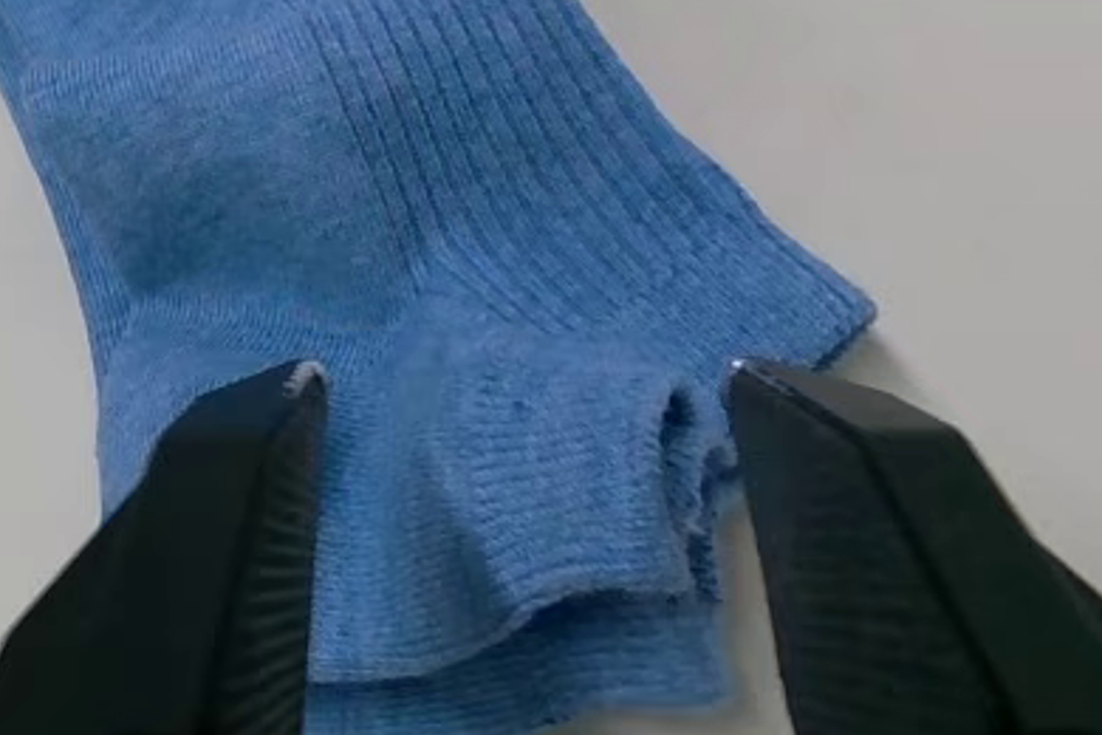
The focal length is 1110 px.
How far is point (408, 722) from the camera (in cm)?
11.7
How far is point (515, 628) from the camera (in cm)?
10.3
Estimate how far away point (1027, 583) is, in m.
0.063
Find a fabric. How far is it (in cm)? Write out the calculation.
Position in the image: (323, 117)
Edge pixels: (102, 472), (586, 17)
Apparent size = sqrt((586 - 102)**2 + (472 - 17)**2) = 664 px
Actual size ~ 8.5 cm
Depth = focal length * actual size / apparent size = 1110 * 8.5 / 664 = 14.2 cm
